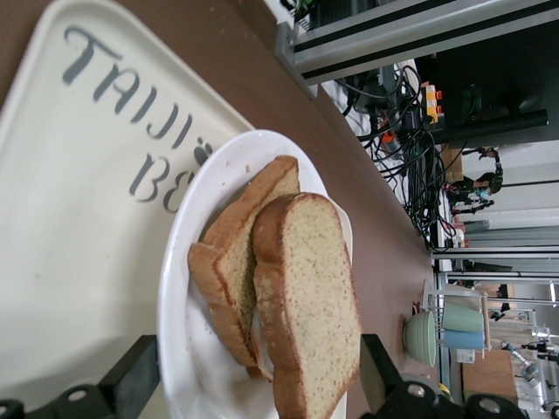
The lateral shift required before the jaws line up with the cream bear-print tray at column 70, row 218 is 80mm to the left.
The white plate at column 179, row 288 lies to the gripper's left.
